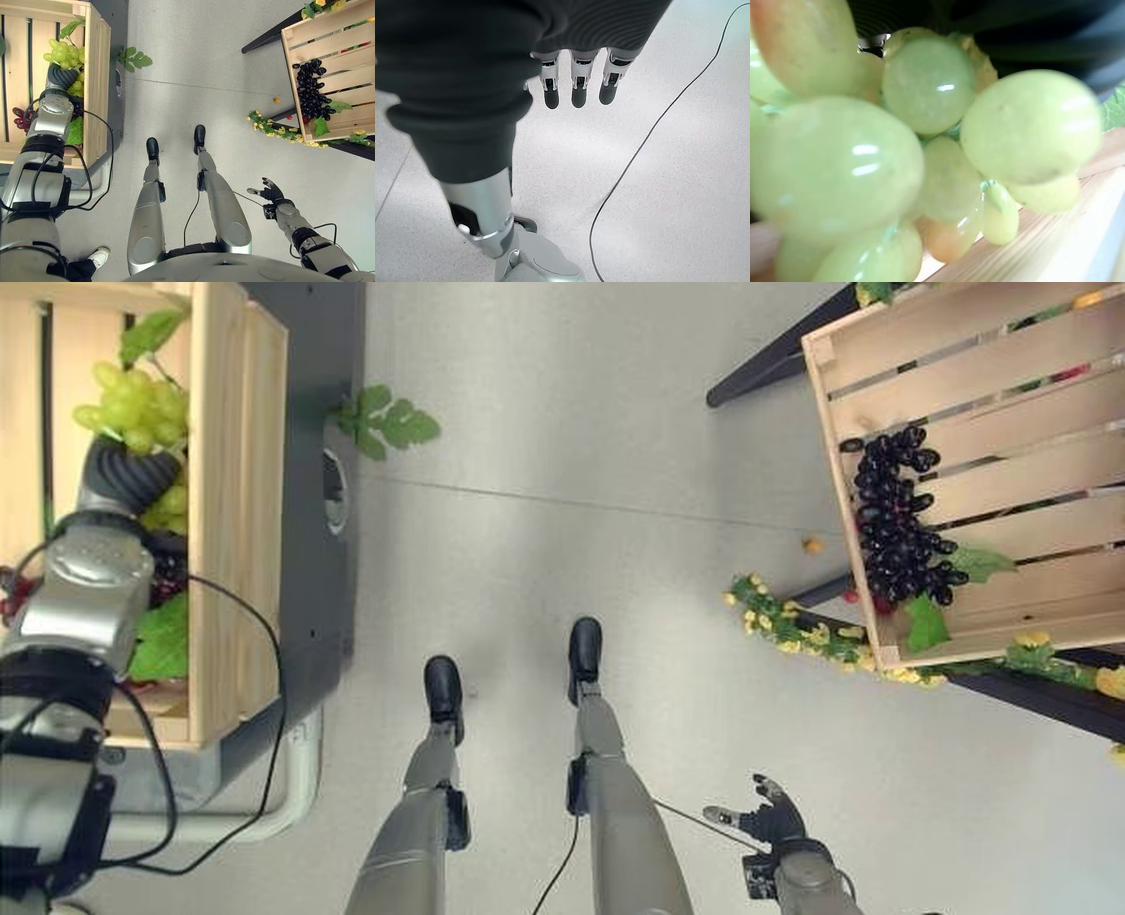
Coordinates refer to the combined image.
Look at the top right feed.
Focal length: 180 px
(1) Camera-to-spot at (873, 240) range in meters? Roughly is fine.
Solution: In camera coordinates, the spot at (873, 240) has a depth of 0.06 m.
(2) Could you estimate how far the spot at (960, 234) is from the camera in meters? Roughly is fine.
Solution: The depth of the spot at (960, 234) is 0.08 m.
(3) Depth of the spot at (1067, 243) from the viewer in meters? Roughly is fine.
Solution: The depth of the spot at (1067, 243) is 0.07 m.
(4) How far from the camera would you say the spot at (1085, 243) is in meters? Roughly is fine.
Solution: The camera sees the spot at (1085, 243) at a depth of 0.08 m.
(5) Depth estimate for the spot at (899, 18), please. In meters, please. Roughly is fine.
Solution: The spot at (899, 18) lies at roughly 0.07 m from the camera.
